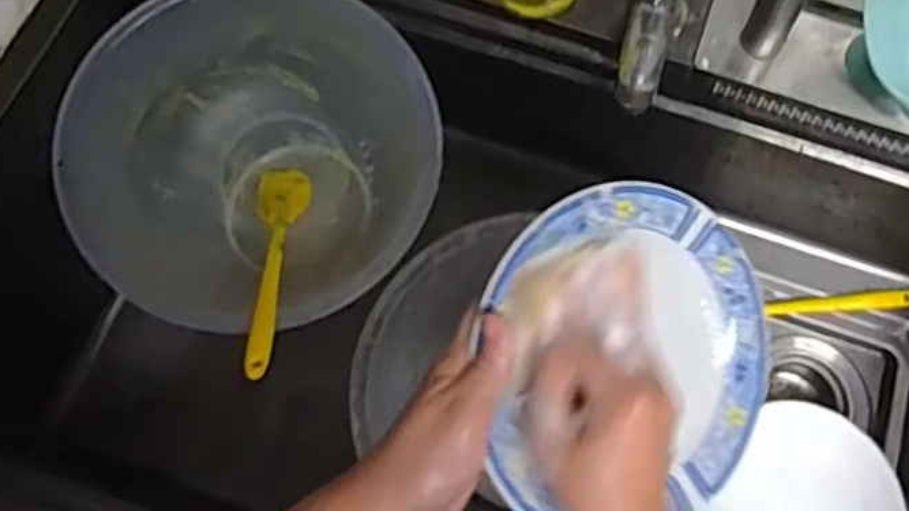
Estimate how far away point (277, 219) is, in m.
0.572
